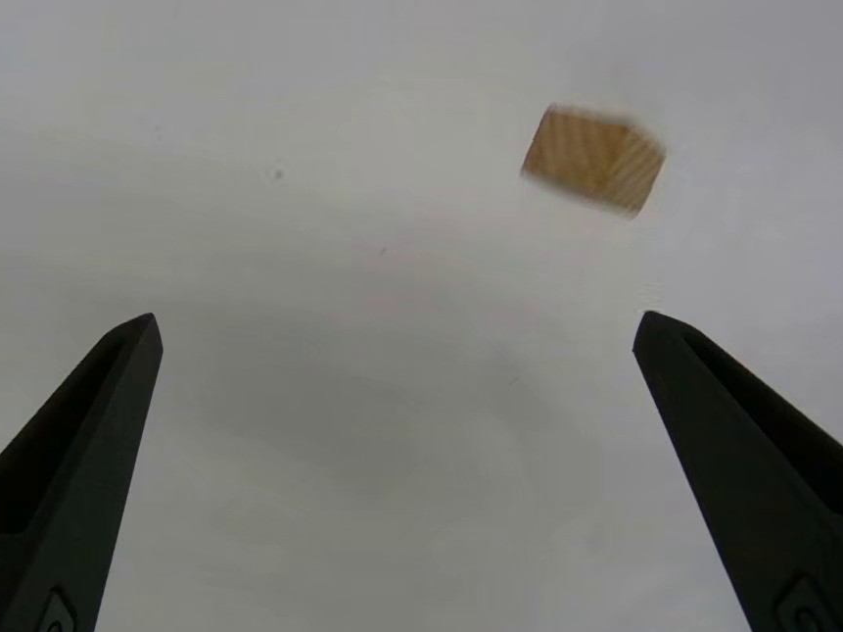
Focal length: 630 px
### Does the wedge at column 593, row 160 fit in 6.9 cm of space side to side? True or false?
True

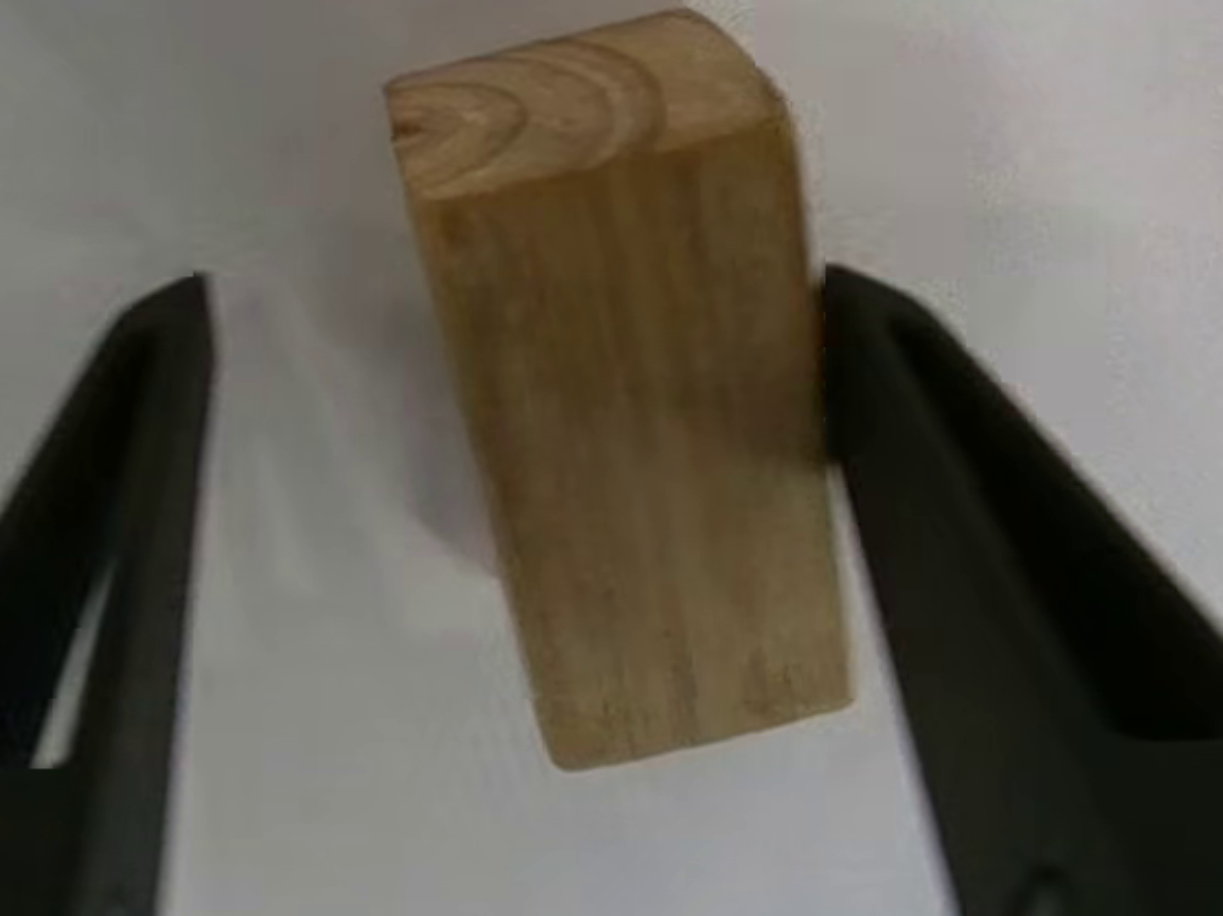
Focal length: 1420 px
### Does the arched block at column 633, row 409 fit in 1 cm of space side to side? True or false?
False

